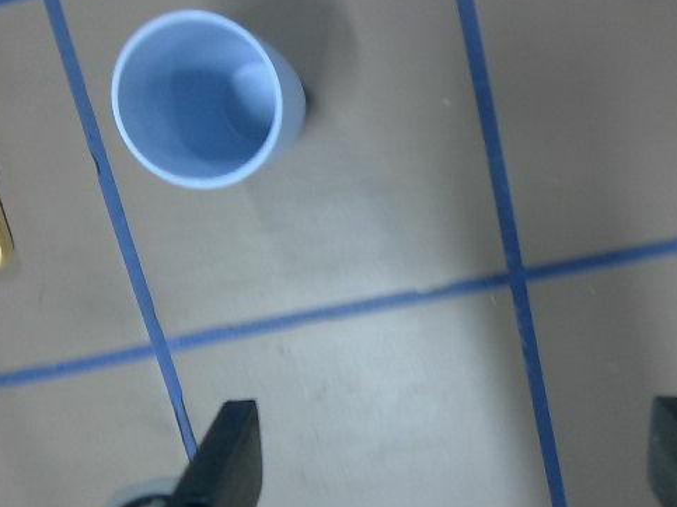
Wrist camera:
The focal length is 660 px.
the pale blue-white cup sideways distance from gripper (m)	left by 0.132
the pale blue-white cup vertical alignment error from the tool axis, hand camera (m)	up by 0.078
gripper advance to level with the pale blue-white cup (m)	0.236
